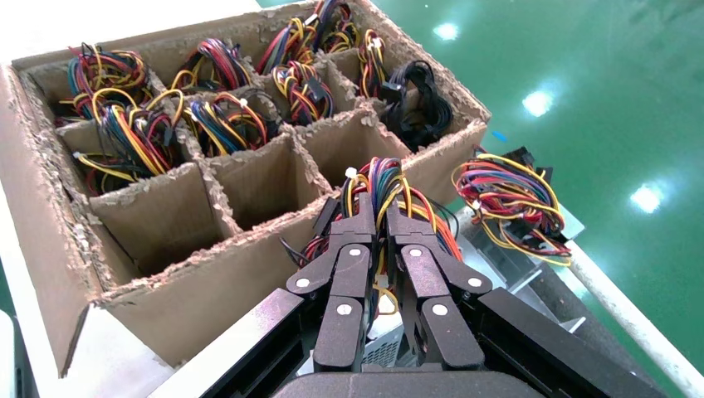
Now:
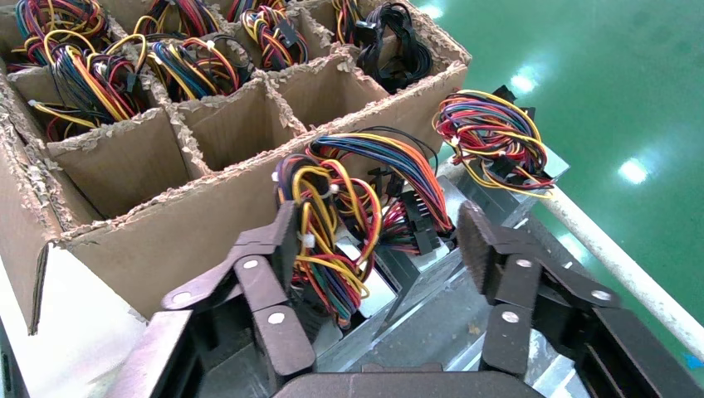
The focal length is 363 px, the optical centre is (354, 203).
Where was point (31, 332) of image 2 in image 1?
[61, 375]
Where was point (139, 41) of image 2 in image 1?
[176, 95]
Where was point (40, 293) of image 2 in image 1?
[75, 344]
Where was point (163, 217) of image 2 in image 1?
[195, 278]
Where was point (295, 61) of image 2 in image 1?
[320, 115]
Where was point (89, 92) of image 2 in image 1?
[129, 148]
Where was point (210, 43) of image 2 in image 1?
[243, 101]
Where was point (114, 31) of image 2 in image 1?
[154, 85]
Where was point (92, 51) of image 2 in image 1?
[134, 107]
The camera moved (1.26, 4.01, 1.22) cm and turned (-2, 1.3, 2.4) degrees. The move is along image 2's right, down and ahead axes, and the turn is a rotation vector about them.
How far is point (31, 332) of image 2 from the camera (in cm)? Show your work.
Match in image 1: (61, 375)
Lens distortion: small
Without the rotation = (61, 375) rotated by (2, -1.3, -2.4) degrees = (59, 375)
Shift in y = 375 − 332 = 43 px
Pixels from centre = 375 − 203 = 172 px
Depth = (focal length × move down − pixels from centre × move ahead) ÷ shift = (363 × 4.01 − 172 × 1.22) ÷ 43 = (1455.63 − 209.84) ÷ 43 = 1245.79 ÷ 43 = 29.0 cm
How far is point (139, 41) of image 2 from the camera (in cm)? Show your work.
Match in image 1: (176, 95)
Lens distortion: small
Without the rotation = (176, 95) rotated by (2, -1.3, -2.4) degrees = (159, 88)
Shift in y = 88 − 41 = 47 px
Pixels from centre = 88 − 203 = -115 px
Depth = (focal length × move down − pixels from centre × move ahead) ÷ shift = (363 × 4.01 − (-115) × 1.22) ÷ 47 = (1455.63 − (-140.3)) ÷ 47 = 1595.93 ÷ 47 = 34.0 cm
